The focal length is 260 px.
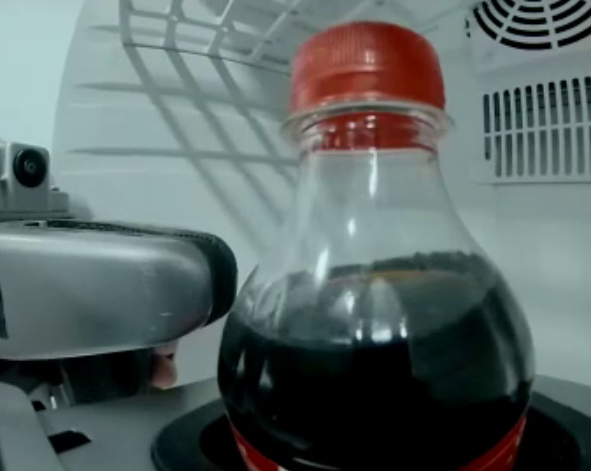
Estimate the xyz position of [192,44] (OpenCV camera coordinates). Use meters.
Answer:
(-0.079, -0.128, 0.166)

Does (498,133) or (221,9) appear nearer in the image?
(498,133)

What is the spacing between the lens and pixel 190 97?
0.571 feet

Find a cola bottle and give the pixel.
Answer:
(374, 382)

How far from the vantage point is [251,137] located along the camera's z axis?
0.194m

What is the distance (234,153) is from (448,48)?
0.157 meters

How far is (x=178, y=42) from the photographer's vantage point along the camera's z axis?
0.530 ft

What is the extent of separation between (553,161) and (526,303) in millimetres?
74

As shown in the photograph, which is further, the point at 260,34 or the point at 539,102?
the point at 260,34

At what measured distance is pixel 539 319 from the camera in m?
0.091

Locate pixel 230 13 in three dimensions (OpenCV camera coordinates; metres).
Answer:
(-0.045, -0.121, 0.128)

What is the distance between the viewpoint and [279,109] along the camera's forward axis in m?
0.199

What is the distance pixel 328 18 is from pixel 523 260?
17.6cm

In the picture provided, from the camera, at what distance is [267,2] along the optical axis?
0.386ft

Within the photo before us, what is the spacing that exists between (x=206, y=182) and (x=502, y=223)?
18.5 cm

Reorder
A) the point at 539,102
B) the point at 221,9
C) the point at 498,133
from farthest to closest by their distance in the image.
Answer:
the point at 221,9
the point at 498,133
the point at 539,102

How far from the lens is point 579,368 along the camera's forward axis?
0.072m

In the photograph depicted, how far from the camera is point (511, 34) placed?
82 mm
